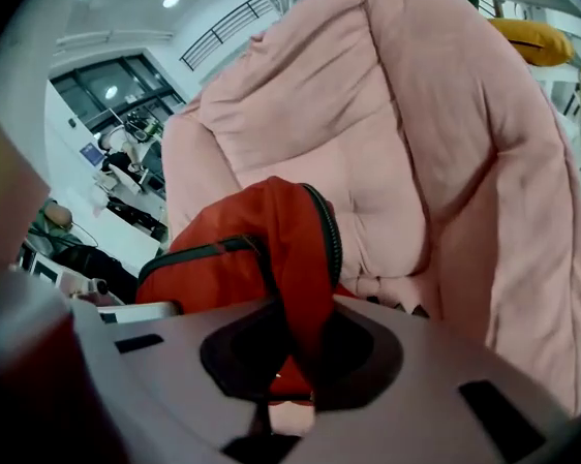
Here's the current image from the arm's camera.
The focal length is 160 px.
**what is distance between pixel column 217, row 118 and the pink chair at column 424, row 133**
around 358 mm

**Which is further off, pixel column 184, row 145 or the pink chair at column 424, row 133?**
pixel column 184, row 145

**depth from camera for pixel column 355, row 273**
around 304 mm

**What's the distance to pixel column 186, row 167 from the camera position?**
around 299 mm

